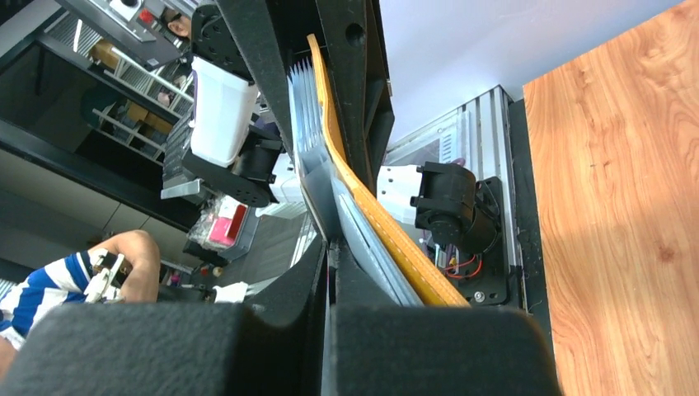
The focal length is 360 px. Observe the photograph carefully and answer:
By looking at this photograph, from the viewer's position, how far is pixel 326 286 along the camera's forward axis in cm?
9.8

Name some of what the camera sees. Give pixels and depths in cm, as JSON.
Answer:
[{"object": "mustard cover", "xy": [372, 214], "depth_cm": 9.7}]

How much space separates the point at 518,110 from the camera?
1.984ft

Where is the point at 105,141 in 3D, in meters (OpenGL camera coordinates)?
(-2.789, 0.631, -4.080)

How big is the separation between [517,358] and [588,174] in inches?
19.90

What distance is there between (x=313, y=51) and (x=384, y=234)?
3.69 inches

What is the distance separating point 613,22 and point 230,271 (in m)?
3.655

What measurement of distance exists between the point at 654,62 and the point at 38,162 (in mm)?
4463

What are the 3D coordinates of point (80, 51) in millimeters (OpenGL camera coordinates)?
(-2927, 1588, -3864)

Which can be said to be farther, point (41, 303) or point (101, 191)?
point (101, 191)

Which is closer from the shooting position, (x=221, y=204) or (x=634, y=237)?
(x=634, y=237)

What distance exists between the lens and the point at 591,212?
0.417 meters

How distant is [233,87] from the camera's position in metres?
0.326

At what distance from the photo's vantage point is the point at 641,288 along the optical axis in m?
0.345

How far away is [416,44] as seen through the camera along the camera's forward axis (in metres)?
0.617

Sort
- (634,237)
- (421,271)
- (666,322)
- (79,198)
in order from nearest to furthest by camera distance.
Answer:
(421,271)
(666,322)
(634,237)
(79,198)

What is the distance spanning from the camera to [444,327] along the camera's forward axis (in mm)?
33

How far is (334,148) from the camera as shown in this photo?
116mm
